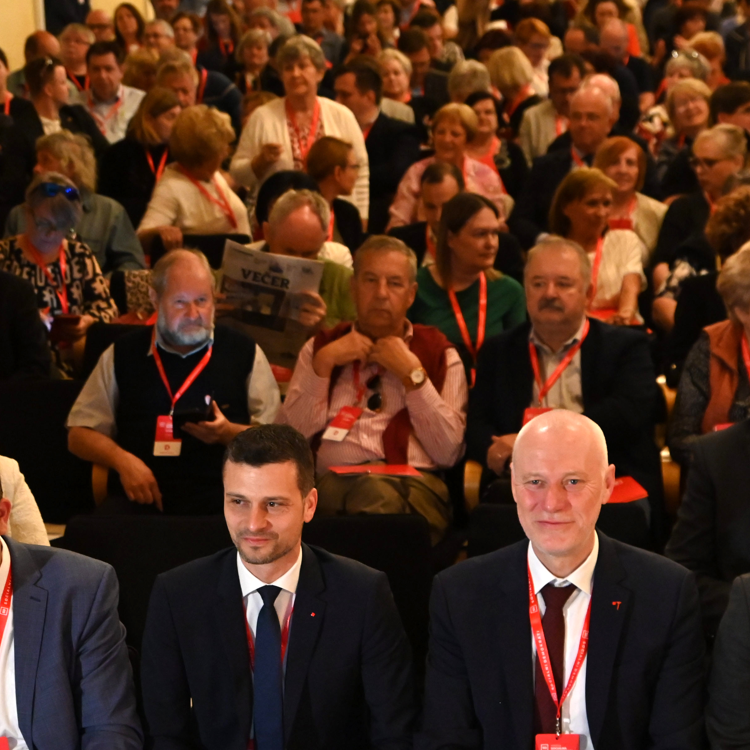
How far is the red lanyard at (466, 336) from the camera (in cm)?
769.5
